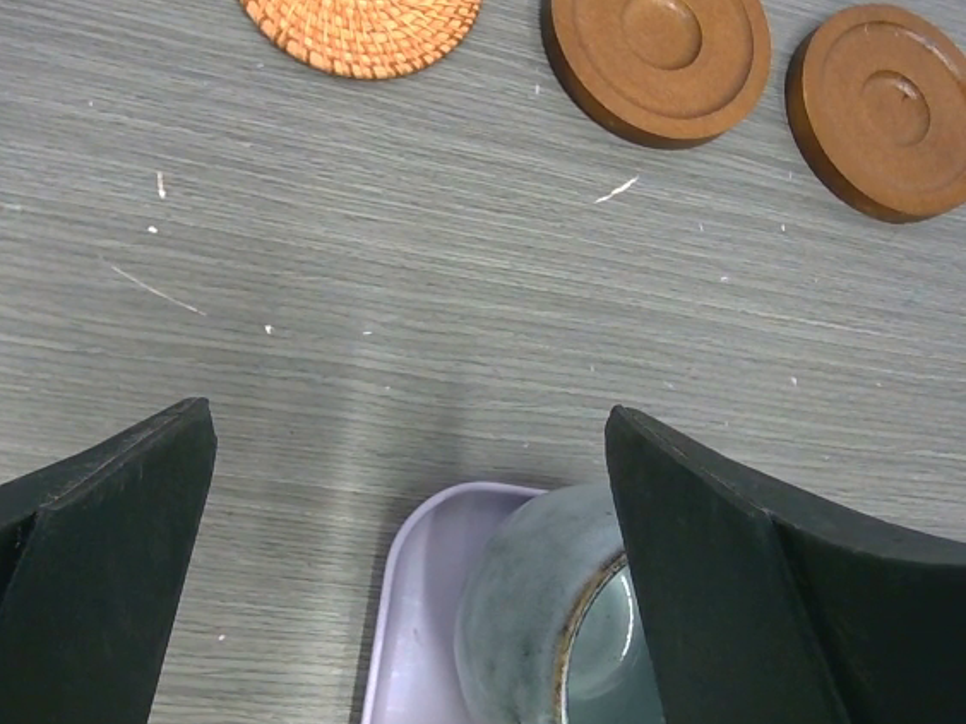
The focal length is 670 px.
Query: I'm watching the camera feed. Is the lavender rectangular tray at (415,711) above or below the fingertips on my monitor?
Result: Below
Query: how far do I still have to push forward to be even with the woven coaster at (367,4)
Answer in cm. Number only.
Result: 19.9
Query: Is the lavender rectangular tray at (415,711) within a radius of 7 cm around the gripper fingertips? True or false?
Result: False
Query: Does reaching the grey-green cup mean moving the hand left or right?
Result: right
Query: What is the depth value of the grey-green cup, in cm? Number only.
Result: 16.1
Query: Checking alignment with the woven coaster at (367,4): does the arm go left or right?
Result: left
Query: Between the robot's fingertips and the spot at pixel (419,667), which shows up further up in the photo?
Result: The robot's fingertips
